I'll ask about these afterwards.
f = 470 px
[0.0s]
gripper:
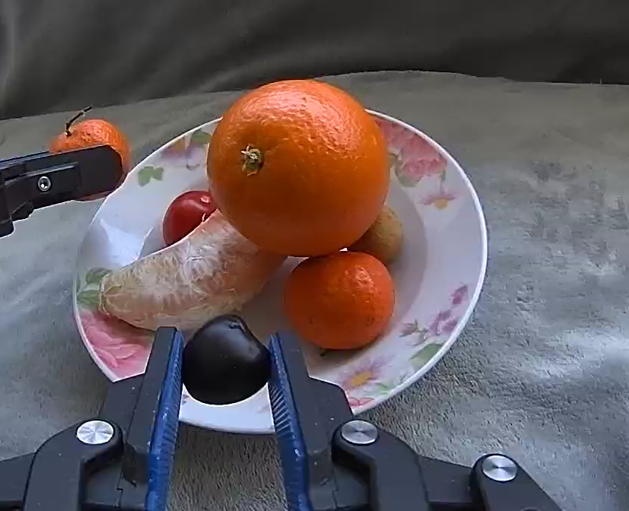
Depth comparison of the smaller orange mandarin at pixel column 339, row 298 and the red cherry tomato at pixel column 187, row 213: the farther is the red cherry tomato.
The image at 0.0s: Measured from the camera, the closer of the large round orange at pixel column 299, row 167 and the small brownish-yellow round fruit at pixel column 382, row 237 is the large round orange.
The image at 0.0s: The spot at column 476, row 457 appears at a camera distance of 15.1cm.
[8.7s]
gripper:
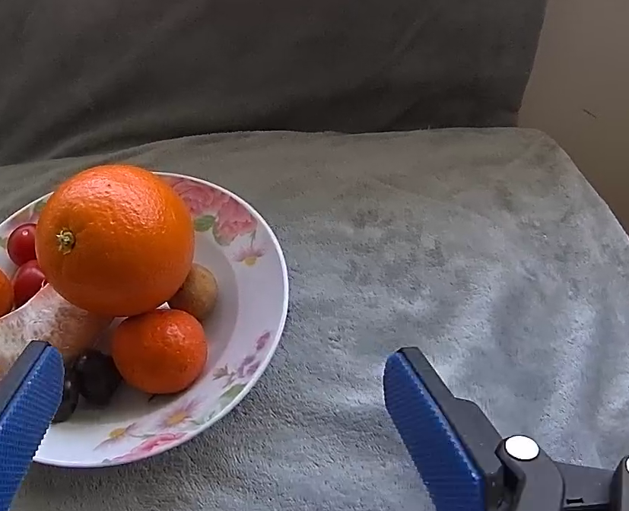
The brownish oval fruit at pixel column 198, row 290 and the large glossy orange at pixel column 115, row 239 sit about 6.5cm from each other.
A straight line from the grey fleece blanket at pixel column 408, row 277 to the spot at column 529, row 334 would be 7.5cm long.
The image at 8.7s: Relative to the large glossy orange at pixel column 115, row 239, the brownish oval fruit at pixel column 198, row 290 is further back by 5.9cm.
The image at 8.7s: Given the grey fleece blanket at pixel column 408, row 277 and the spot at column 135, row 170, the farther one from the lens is the grey fleece blanket at pixel column 408, row 277.
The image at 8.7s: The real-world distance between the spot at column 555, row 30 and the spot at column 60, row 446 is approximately 45.9cm.
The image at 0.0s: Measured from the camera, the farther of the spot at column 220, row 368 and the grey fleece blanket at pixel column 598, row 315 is the grey fleece blanket at pixel column 598, row 315.
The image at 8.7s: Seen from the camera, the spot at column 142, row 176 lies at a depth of 17.7cm.
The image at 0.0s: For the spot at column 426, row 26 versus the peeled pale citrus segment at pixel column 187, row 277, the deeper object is the spot at column 426, row 26.
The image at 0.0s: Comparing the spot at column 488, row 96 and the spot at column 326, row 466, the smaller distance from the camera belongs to the spot at column 326, row 466.
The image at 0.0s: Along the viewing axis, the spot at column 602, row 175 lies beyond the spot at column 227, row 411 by 8.3cm.
